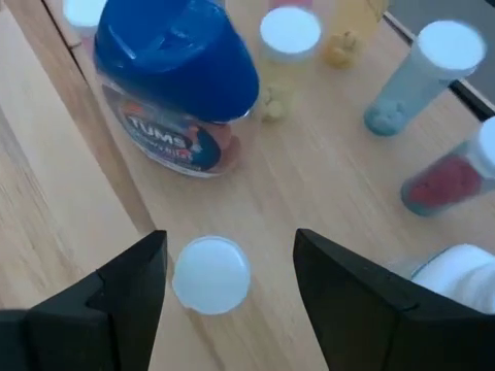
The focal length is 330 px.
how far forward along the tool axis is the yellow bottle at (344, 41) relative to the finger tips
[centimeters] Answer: Around 12.4 cm.
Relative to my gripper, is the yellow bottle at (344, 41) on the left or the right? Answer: Right.
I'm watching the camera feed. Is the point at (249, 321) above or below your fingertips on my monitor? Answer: Below.
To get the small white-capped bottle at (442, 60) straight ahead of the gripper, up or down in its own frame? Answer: Up.
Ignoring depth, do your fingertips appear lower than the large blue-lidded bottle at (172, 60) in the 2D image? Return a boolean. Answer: True.
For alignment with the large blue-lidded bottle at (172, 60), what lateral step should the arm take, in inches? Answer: Left by 0.8 in.
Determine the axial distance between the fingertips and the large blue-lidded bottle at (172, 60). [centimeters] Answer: Around 2.1 cm.
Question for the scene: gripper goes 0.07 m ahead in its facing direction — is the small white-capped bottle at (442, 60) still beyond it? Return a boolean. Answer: False
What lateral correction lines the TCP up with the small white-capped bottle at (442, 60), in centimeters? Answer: Right by 9.0 cm.
